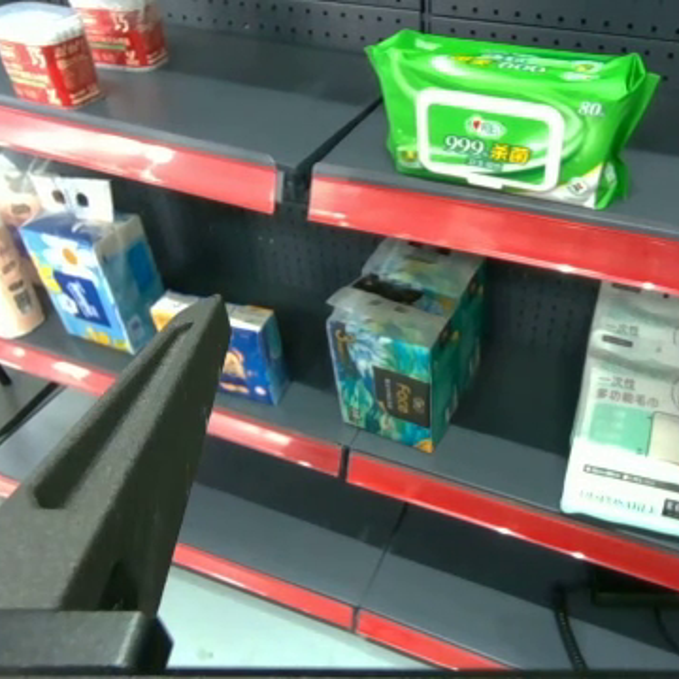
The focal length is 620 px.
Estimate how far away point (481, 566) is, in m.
1.041
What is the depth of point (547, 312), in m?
0.866
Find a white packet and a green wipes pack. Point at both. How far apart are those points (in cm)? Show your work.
White packet: pixel (651, 415), depth: about 73.4 cm
Green wipes pack: pixel (510, 114), depth: about 45.0 cm
Offset across the image: about 32.5 cm
Depth offset = 73.4 - 45.0 = 28.4 cm
Distance = sqrt(offset across the image^2 + depth offset^2) = sqrt(32.5^2 + 28.4^2) = 43.2 cm
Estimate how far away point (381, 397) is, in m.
0.749
